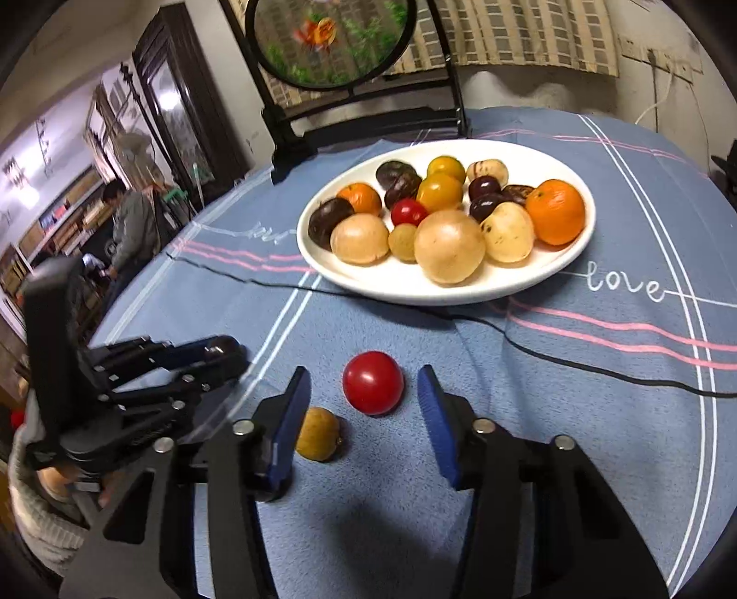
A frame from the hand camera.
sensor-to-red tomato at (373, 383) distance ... 131 millimeters
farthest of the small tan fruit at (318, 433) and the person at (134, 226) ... The person
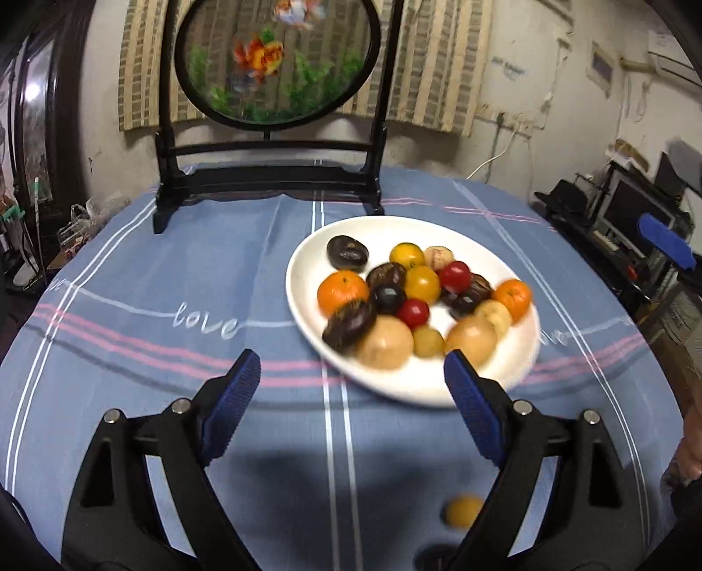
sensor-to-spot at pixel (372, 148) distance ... 384 millimeters
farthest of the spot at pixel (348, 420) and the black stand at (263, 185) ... The black stand at (263, 185)
